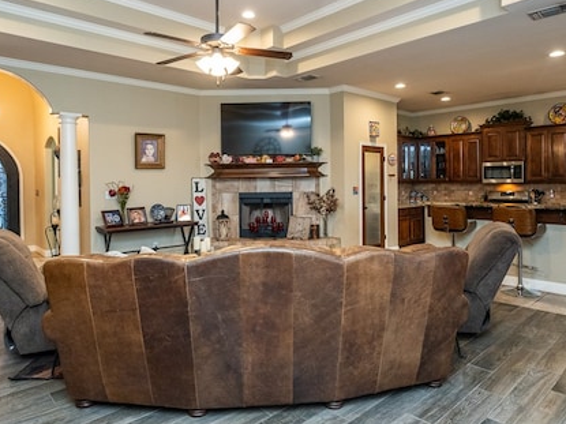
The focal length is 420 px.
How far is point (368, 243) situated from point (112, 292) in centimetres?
537

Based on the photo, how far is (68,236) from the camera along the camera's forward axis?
5714 millimetres

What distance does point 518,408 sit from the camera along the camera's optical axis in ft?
8.66

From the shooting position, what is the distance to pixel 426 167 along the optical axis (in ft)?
29.6

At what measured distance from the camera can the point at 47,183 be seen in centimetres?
783

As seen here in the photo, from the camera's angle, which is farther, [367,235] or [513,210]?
[367,235]

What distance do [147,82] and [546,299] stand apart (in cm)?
611

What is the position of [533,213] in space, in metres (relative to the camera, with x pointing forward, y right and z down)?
(4.92, 3.00, 0.01)

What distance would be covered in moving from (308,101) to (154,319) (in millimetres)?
5111

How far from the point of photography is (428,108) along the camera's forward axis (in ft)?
29.1

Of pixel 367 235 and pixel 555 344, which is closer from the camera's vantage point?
pixel 555 344

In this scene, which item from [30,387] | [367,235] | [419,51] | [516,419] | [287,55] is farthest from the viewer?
[367,235]

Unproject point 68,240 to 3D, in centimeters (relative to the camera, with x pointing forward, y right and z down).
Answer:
(572, -286, 37)

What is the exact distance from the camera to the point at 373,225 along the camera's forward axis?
720 cm

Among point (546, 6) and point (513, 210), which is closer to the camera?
point (546, 6)

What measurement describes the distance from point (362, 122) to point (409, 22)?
254 centimetres

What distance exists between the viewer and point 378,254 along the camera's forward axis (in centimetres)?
245

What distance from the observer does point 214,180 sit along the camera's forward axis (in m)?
7.00

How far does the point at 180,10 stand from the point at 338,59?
200 cm

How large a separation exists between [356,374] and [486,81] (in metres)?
5.52

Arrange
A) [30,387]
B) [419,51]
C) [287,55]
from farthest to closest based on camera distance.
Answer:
1. [419,51]
2. [287,55]
3. [30,387]

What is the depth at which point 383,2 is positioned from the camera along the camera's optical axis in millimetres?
4244

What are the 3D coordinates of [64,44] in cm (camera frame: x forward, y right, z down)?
(456, -240, -186)
